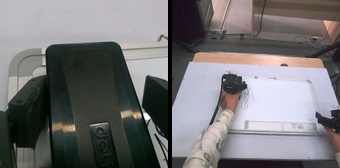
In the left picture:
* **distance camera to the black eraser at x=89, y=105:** 3.1 in
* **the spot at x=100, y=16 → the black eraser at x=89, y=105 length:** 5.0 in
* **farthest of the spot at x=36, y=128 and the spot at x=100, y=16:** The spot at x=100, y=16
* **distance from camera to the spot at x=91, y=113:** 3.1 in
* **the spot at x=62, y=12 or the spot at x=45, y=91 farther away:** The spot at x=62, y=12
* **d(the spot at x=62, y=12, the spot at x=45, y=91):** 4.7 in
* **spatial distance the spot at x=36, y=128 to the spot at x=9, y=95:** 1.7 in
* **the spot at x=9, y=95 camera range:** 4.0 in
